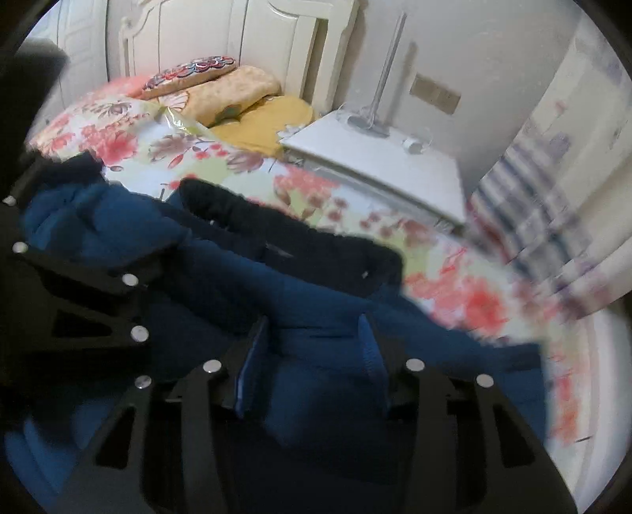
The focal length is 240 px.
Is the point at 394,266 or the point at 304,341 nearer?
the point at 304,341

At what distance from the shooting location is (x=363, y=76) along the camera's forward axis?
27.67 inches

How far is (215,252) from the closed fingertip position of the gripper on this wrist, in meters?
0.071

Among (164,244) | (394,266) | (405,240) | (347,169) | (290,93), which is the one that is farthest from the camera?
(290,93)

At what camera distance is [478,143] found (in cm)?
68.7

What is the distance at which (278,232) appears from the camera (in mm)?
192

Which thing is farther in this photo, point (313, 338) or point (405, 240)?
point (405, 240)

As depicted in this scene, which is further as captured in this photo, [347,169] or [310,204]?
[347,169]

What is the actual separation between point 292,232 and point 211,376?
0.462 ft

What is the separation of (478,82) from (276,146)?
0.739 metres

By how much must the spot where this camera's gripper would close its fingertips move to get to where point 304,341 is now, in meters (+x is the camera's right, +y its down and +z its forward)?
(-0.007, 0.006, -0.008)

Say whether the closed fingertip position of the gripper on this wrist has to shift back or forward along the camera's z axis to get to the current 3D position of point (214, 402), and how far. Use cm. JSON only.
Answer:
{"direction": "back", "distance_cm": 6.8}

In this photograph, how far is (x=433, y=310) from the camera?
0.201 m

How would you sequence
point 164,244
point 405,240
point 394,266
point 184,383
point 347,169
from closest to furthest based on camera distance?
point 184,383 → point 164,244 → point 394,266 → point 405,240 → point 347,169

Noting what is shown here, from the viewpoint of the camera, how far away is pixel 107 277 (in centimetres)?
7.9

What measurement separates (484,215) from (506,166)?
0.160 m

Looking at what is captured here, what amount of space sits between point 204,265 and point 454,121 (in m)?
0.943

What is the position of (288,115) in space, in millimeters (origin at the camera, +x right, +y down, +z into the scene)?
(-91, -486, 715)

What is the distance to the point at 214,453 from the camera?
0.132 ft

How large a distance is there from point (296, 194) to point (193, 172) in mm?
130

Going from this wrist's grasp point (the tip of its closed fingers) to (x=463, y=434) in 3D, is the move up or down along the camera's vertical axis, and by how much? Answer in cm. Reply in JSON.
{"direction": "down", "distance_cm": 1.8}

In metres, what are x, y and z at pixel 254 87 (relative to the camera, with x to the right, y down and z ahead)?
(-0.218, -0.615, 0.693)

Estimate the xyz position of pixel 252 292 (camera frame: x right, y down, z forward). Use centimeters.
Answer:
(-3.3, 1.7, 12.5)

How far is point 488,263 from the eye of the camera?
0.835 ft

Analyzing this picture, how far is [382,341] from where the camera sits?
0.093 m

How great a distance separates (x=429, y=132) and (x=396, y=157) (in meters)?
0.274

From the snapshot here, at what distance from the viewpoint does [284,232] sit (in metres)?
0.193
